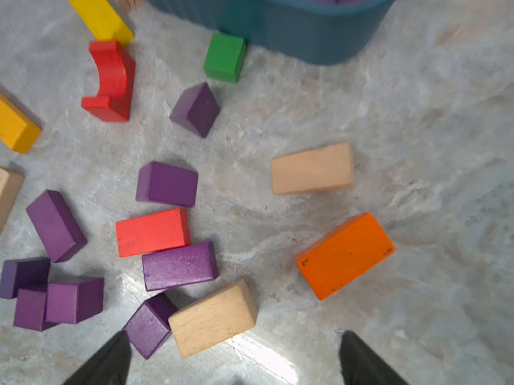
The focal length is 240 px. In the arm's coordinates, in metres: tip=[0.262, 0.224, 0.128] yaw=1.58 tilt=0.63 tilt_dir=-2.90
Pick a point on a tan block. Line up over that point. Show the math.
Tan block: at (317, 169)
Where the gripper would land: (263, 291)
Error right in the image: about 0.046 m
Error up in the image: about 0.094 m
Image right, in the arm's axes = (cos(yaw), sin(yaw)) = (cos(1.58), sin(1.58)) = (-0.009, 1.000)
Image up, in the arm's axes = (-sin(yaw), cos(yaw)) = (-1.000, -0.009)
Move = error right * image right + error up * image up = 0.046 * (-0.009, 1.000) + 0.094 * (-1.000, -0.009) = (-0.094, 0.045) m
New position = tip + move = (0.262, 0.224) + (-0.094, 0.045) = (0.168, 0.269) m
Distance to move = sqrt((-0.094)^2 + 0.045^2) = 0.104 m
Already lined up (within 0.02 m)? 0.104 >= 0.02, so no
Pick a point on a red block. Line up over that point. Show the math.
Red block: at (109, 105)
Where the gripper would land: (263, 291)
Error right in the image: about -0.135 m
Error up in the image: about 0.154 m
Image right, in the arm's axes = (cos(yaw), sin(yaw)) = (cos(1.58), sin(1.58)) = (-0.009, 1.000)
Image up, in the arm's axes = (-sin(yaw), cos(yaw)) = (-1.000, -0.009)
Move = error right * image right + error up * image up = -0.135 * (-0.009, 1.000) + 0.154 * (-1.000, -0.009) = (-0.153, -0.136) m
New position = tip + move = (0.262, 0.224) + (-0.153, -0.136) = (0.109, 0.088) m
Distance to move = sqrt((-0.153)^2 + (-0.136)^2) = 0.205 m
Already lined up (within 0.02 m)? 0.205 >= 0.02, so no
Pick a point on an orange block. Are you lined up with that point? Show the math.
Orange block: at (357, 245)
Where the gripper would land: (263, 291)
Error right in the image: about 0.070 m
Error up in the image: about 0.037 m
Image right, in the arm's axes = (cos(yaw), sin(yaw)) = (cos(1.58), sin(1.58)) = (-0.009, 1.000)
Image up, in the arm's axes = (-sin(yaw), cos(yaw)) = (-1.000, -0.009)
Move = error right * image right + error up * image up = 0.070 * (-0.009, 1.000) + 0.037 * (-1.000, -0.009) = (-0.038, 0.070) m
New position = tip + move = (0.262, 0.224) + (-0.038, 0.070) = (0.224, 0.294) m
Distance to move = sqrt((-0.038)^2 + 0.070^2) = 0.080 m
Lined up (within 0.02 m)? 0.080 >= 0.02, so no
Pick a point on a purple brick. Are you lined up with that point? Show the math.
Purple brick: at (61, 234)
Where the gripper would land: (263, 291)
Error right in the image: about -0.191 m
Error up in the image: about 0.046 m
Image right, in the arm's axes = (cos(yaw), sin(yaw)) = (cos(1.58), sin(1.58)) = (-0.009, 1.000)
Image up, in the arm's axes = (-sin(yaw), cos(yaw)) = (-1.000, -0.009)
Move = error right * image right + error up * image up = -0.191 * (-0.009, 1.000) + 0.046 * (-1.000, -0.009) = (-0.044, -0.191) m
New position = tip + move = (0.262, 0.224) + (-0.044, -0.191) = (0.218, 0.033) m
Distance to move = sqrt((-0.044)^2 + (-0.191)^2) = 0.196 m
Lined up (within 0.02 m)? 0.196 >= 0.02, so no
